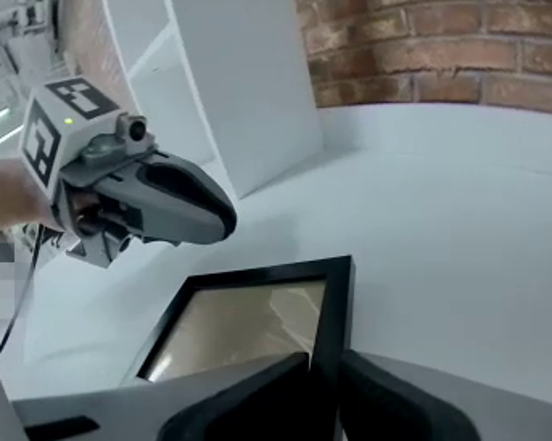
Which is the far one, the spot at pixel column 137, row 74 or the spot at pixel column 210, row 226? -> spot at pixel column 137, row 74
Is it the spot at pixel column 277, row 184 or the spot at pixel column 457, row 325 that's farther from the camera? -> spot at pixel column 277, row 184
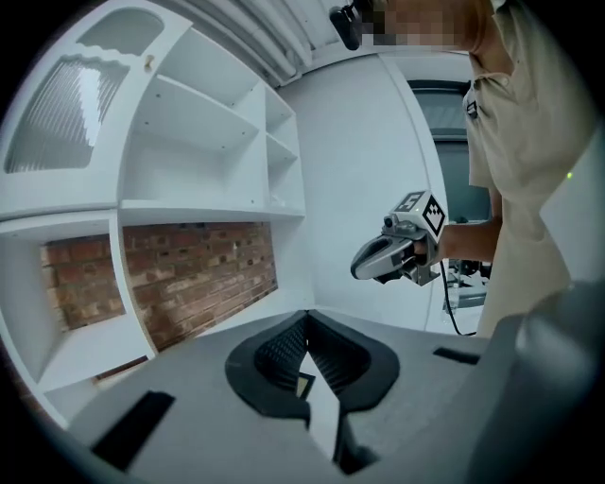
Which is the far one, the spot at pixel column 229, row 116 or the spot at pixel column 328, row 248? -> spot at pixel column 328, row 248
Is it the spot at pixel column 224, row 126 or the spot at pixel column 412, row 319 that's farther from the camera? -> spot at pixel column 412, row 319
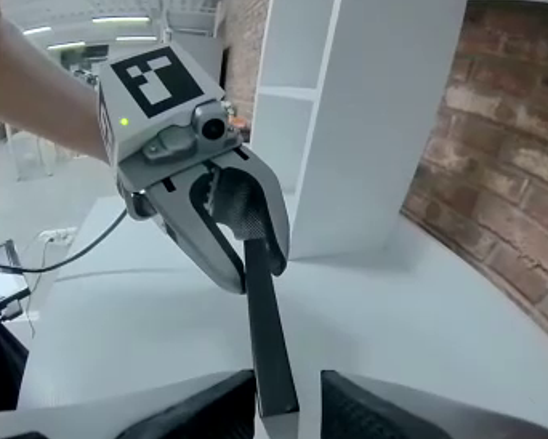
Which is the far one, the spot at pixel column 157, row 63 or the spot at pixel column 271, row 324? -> spot at pixel column 157, row 63
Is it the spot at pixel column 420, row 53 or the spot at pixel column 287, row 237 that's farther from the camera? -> spot at pixel column 420, row 53
